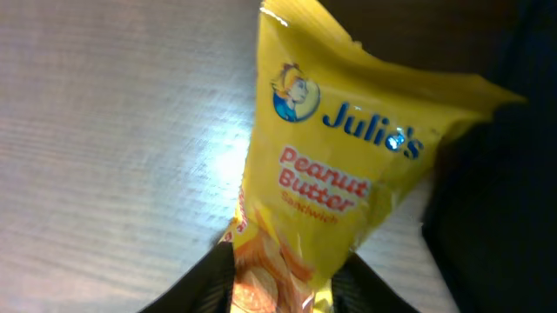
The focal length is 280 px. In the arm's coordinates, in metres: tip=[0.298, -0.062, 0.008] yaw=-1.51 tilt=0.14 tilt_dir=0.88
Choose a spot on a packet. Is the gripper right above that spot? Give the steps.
Packet: pixel (359, 114)
Going straight down, the gripper lands at: (277, 256)
Gap right in the picture ≈ 0.020 m
Gap up in the picture ≈ 0.050 m
Picture right, in the arm's axes = (cos(yaw), sin(yaw)) = (cos(-1.51), sin(-1.51)) = (0.061, -0.998)
Picture up, in the arm's axes = (-sin(yaw), cos(yaw)) = (0.998, 0.061)
Move = gap right · picture right + gap up · picture up = 0.020 · (0.061, -0.998) + 0.050 · (0.998, 0.061) = (0.051, -0.017) m
Goal = tip + move = (0.298, -0.062) + (0.051, -0.017) = (0.349, -0.079) m
Distance to move = √(0.051² + (-0.017)²) = 0.054 m
Lined up (within 0.02 m)? 0.054 ≥ 0.02, so no
